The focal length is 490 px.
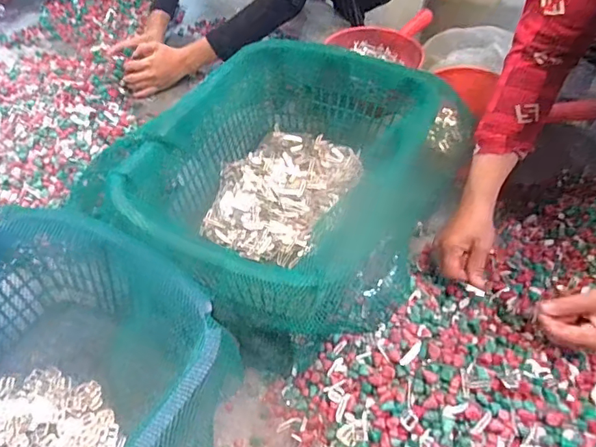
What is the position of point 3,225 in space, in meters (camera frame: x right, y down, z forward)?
(-0.362, 0.003, 0.577)

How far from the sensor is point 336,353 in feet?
2.105

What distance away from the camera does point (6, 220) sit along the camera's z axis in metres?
0.577

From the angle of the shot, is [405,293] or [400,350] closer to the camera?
[400,350]

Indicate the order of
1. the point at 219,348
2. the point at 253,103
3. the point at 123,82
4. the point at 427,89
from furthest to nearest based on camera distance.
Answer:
the point at 123,82 > the point at 253,103 > the point at 427,89 > the point at 219,348

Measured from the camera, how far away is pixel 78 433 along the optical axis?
0.570 m

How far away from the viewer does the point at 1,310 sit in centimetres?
61.2

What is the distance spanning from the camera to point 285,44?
83.9 cm

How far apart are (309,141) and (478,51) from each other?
0.372m

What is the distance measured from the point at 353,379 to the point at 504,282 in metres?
0.278

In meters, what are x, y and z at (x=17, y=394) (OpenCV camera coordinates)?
(-0.353, 0.216, 0.593)

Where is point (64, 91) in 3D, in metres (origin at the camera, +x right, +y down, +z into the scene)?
(-0.440, -0.249, 0.892)

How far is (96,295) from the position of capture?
67.0cm

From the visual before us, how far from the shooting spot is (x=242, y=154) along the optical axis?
860 mm

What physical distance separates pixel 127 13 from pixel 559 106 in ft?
3.188

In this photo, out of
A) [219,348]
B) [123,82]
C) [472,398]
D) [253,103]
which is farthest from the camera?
[123,82]

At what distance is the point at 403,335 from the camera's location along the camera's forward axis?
0.635m

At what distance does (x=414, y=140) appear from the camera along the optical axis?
800 millimetres

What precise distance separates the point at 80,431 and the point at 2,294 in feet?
0.664

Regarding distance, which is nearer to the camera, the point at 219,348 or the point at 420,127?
the point at 219,348

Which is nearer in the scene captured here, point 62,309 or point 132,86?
point 62,309

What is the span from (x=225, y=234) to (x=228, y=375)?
0.292 meters

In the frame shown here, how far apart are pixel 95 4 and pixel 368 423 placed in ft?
3.800
